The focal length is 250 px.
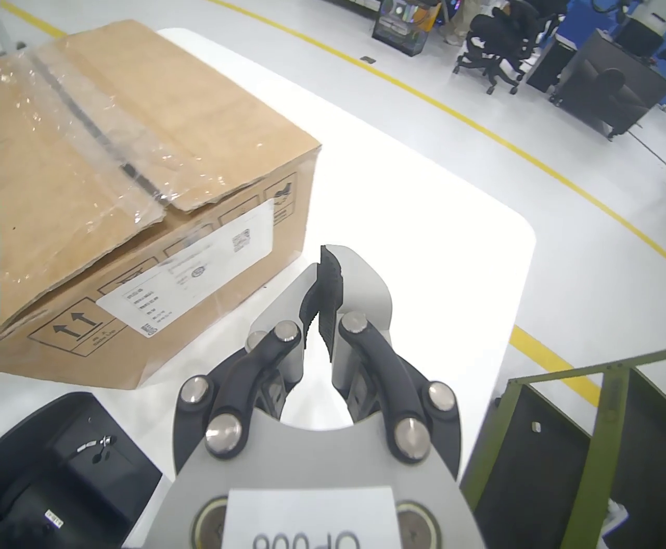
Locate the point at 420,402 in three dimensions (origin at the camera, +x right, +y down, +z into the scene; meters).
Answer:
(0.028, 0.038, 0.071)

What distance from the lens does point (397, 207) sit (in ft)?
1.323

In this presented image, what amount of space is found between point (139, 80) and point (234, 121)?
9.7 cm

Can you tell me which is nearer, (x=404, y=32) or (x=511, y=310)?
(x=511, y=310)

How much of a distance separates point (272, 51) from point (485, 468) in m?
2.712

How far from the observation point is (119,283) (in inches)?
5.52

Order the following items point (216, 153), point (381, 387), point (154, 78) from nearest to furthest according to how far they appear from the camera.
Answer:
point (381, 387) < point (216, 153) < point (154, 78)

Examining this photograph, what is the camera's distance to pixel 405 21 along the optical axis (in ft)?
6.994

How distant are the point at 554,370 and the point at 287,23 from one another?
3.239m

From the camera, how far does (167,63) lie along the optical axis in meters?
0.216

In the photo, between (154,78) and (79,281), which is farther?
(154,78)

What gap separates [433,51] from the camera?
2.412 m

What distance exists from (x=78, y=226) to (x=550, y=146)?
2.839 metres

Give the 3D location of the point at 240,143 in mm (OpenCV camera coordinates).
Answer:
(-60, -90, 177)

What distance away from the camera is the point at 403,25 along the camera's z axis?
2155mm

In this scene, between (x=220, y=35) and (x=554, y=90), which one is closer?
(x=220, y=35)

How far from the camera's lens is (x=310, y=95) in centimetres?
51.9

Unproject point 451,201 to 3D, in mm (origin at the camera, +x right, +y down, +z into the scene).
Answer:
(224, -118, 431)

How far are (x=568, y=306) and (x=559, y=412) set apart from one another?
0.663 metres

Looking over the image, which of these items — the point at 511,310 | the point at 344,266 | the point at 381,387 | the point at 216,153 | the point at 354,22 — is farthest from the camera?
the point at 354,22

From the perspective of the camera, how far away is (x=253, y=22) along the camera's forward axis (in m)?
2.090

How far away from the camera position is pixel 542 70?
235.6 centimetres

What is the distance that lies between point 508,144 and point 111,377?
8.048ft
